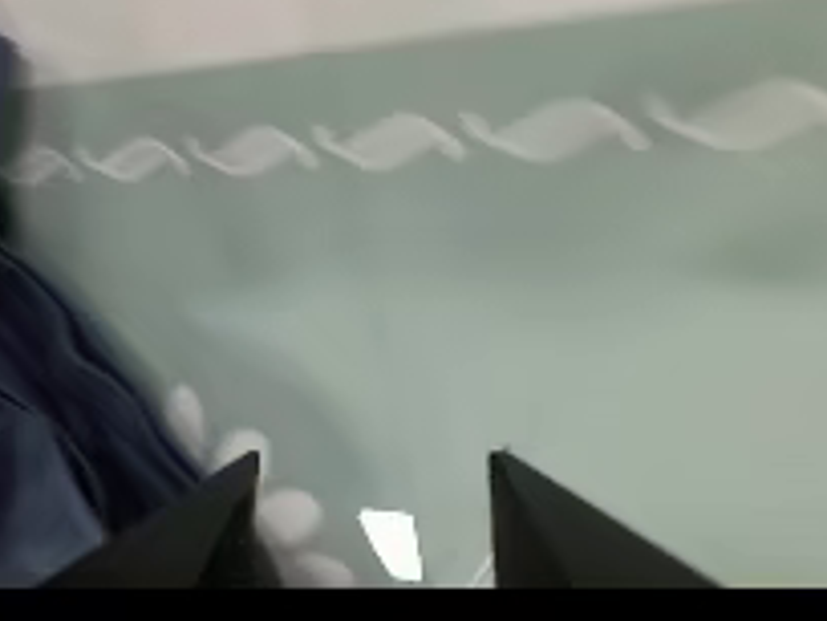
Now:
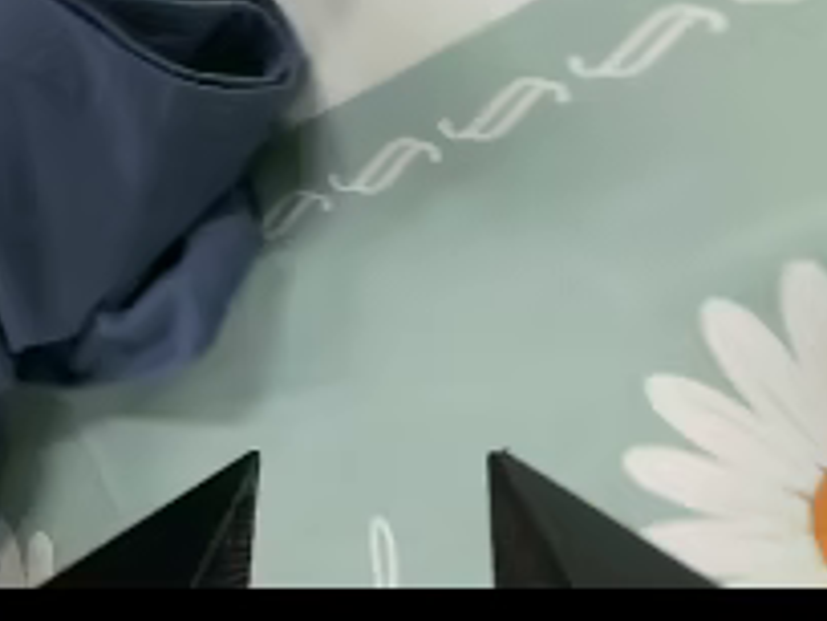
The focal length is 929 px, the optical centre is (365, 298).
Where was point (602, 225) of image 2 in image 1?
out of view
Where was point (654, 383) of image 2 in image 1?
out of view
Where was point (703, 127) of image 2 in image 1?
out of view
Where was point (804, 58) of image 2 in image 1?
out of view
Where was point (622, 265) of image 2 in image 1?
out of view
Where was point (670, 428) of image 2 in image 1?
out of view
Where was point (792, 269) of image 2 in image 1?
out of view
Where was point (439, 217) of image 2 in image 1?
out of view
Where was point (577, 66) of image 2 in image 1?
out of view
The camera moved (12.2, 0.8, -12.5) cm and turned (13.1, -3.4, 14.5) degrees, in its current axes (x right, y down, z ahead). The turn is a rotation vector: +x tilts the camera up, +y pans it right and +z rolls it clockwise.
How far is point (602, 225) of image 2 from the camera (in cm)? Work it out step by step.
Match in image 1: out of view, so can't triangulate
Estimated depth ≈ 22.0 cm
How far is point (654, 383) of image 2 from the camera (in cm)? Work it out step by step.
Match in image 1: out of view, so can't triangulate
Estimated depth ≈ 22.5 cm
